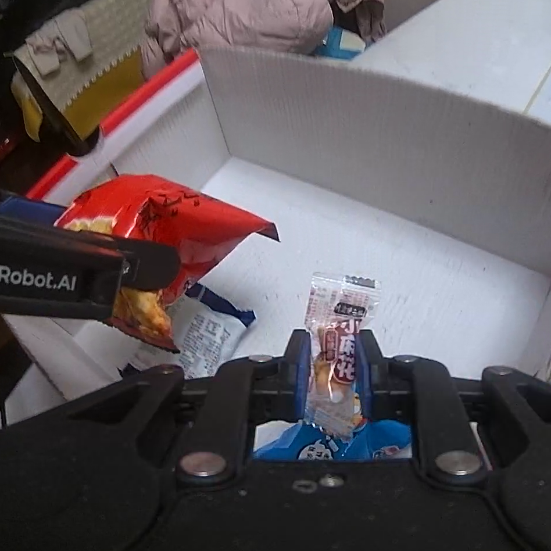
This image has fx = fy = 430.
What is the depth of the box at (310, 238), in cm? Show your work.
Real size ≈ 16.4 cm
Edges: (290, 333), (349, 66)
Size in the image = sqrt((349 - 290)^2 + (333 - 66)^2) = 273 px
Distance from the camera = focal length * real size / size in the image = 430 * 16.4 / 273 = 25.8 cm
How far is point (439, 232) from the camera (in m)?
0.292
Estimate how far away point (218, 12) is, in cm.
80.4
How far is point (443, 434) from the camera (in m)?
0.065
